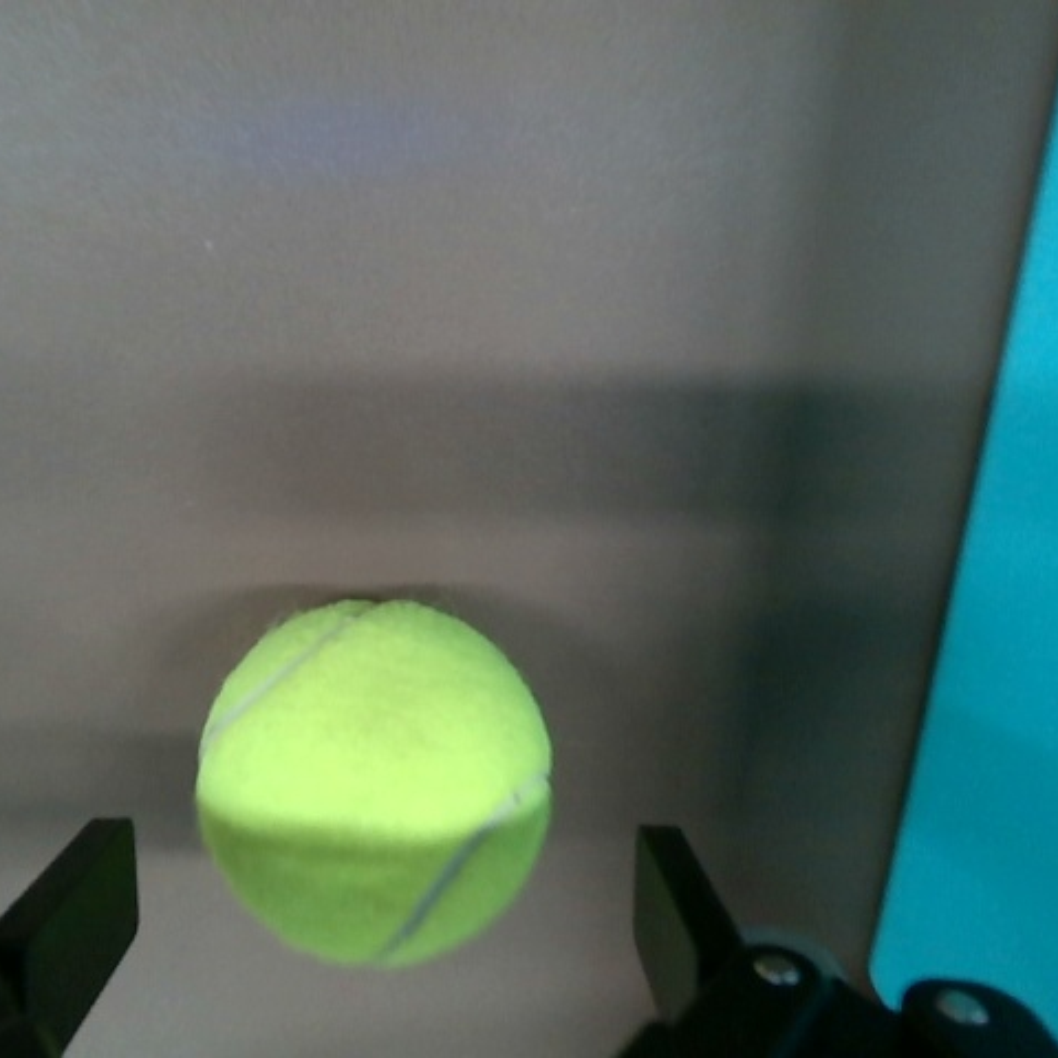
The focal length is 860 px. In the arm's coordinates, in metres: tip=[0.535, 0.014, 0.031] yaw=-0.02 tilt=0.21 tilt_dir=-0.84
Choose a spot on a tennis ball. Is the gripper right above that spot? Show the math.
Tennis ball: at (378, 779)
Where the gripper would land: (392, 843)
Error right in the picture ≈ -0.002 m
Error up in the picture ≈ 0.021 m
Picture right, in the arm's axes = (cos(yaw), sin(yaw)) = (cos(-0.02), sin(-0.02)) = (1.000, -0.020)
Picture up, in the arm's axes = (-sin(yaw), cos(yaw)) = (0.020, 1.000)
Move = error right × picture right + error up × picture up = -0.002 × (1.000, -0.020) + 0.021 × (0.020, 1.000) = (-0.002, 0.021) m
Goal = tip + move = (0.535, 0.014) + (-0.002, 0.021) = (0.533, 0.035) m
Length of the move = √((-0.002)² + 0.021²) = 0.021 m
Lined up (within 0.02 m)? 0.021 ≥ 0.02, so no
